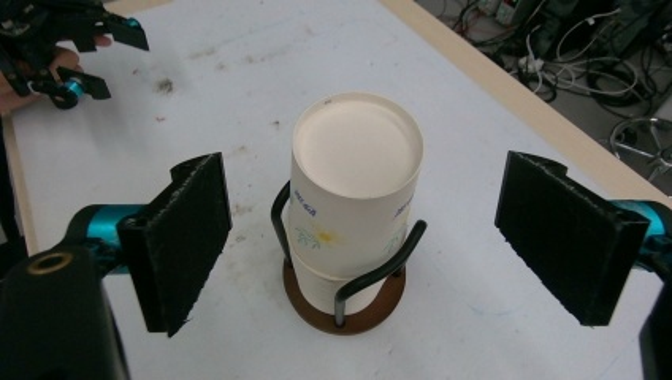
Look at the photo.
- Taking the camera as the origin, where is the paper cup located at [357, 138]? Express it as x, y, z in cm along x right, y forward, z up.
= [0.9, 15.1, 2.2]
